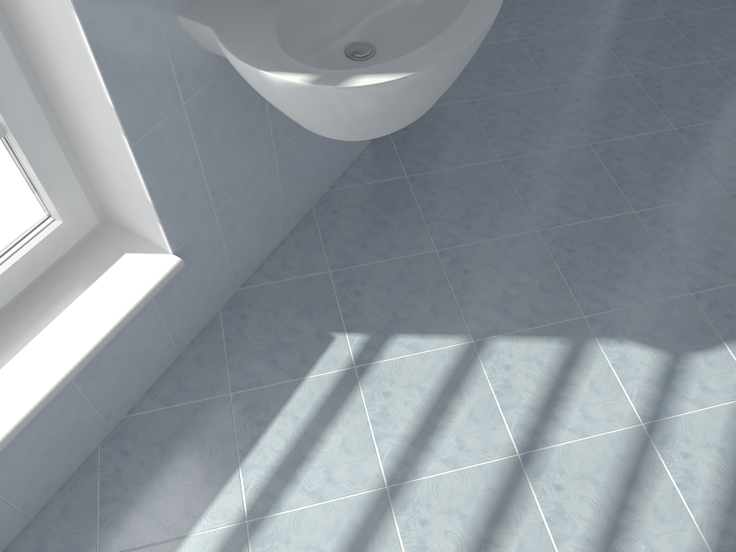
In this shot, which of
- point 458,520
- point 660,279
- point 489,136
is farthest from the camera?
point 489,136

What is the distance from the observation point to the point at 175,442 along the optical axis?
159cm

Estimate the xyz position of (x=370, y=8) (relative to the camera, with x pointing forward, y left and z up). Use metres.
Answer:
(1.44, -0.01, 0.60)

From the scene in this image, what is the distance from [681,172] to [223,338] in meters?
1.60

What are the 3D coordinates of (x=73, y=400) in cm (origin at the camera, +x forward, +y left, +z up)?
(142, 66, -28)

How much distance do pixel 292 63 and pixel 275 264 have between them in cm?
88

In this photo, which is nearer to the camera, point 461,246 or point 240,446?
point 240,446

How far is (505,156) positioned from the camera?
2.20 metres

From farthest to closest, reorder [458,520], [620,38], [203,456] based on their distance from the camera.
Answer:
[620,38] → [203,456] → [458,520]

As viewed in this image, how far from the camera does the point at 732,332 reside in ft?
5.79

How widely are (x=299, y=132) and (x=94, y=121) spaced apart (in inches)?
25.5

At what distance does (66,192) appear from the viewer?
1.41 m

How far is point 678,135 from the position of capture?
226 cm

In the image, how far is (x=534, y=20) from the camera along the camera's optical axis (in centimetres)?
271

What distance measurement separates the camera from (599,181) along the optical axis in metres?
2.12

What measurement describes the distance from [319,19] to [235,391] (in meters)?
0.94

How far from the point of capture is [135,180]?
134 centimetres

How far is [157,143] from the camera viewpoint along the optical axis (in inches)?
51.7

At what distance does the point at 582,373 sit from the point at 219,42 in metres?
1.21

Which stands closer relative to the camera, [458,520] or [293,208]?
[458,520]

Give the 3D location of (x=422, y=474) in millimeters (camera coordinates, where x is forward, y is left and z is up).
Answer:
(1531, -132, -476)

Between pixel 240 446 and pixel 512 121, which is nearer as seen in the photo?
pixel 240 446

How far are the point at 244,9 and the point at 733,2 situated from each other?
2.50 m
